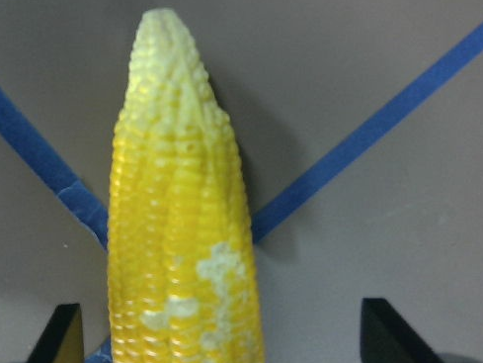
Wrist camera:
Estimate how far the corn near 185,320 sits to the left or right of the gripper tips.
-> Left: 1.1 cm.
